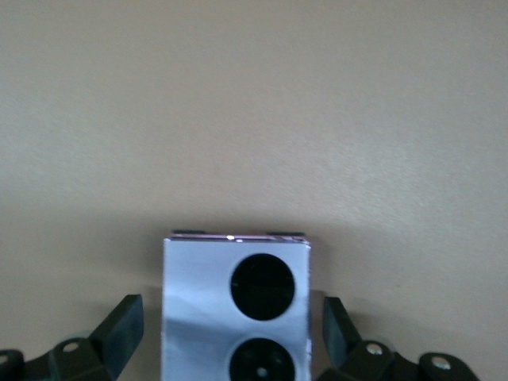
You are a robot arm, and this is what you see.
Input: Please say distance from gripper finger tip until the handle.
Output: Not in the image
